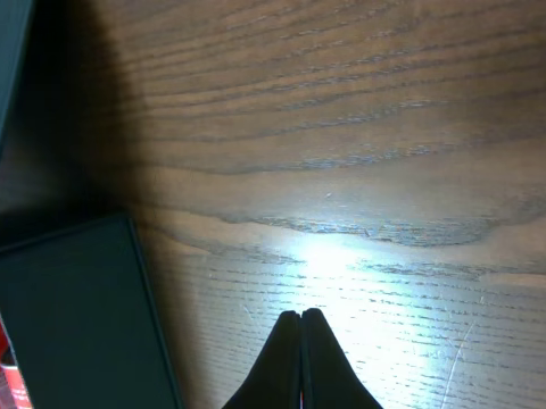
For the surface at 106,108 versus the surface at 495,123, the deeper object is the surface at 106,108.
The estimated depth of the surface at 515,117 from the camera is 12.1 cm.
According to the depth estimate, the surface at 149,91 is 20.2 cm from the camera.
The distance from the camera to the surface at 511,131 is 12.3 cm.
